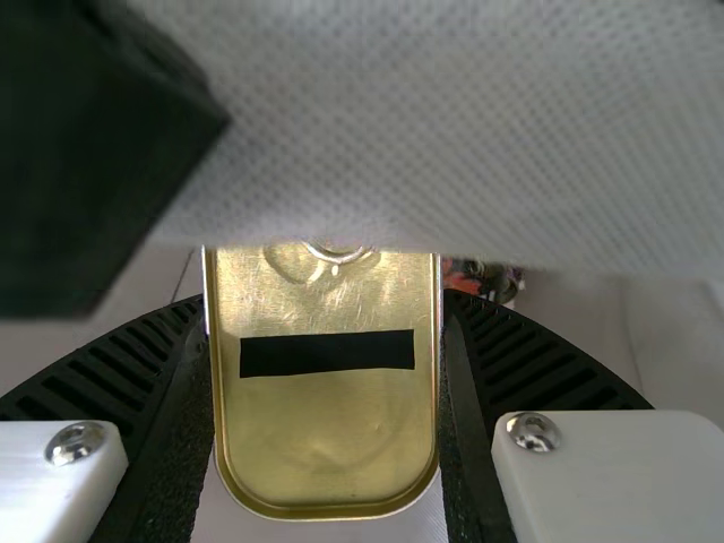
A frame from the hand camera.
Query: Say the depth of pixel <646, 322>. Measure in m. A rough figure will do.
Result: 0.25 m.
Query: Can you tell me whether pixel <139, 393> or pixel <275, 302> is closer to the camera?
Result: It looks like pixel <139, 393> is nearer.
Query: I'd like the distance from the camera to pixel <224, 275>. Measure in m. A rough figure will do.
Result: 0.10 m from the camera.
Query: What distance is there between pixel <224, 275> and pixel <186, 367> in m? A rough figure will do.
Result: Roughly 0.02 m.
Query: Q: distance between pixel <139, 393> and pixel <174, 329> in m? A rough figure will do.
Result: ~0.02 m
Query: Camera distance of pixel <312, 391> in m? A rough figure will do.
Result: The depth is 0.11 m.
Query: Camera-to-pixel <174, 329> range in m? A rough figure will do.
Result: I'd estimate 0.10 m.
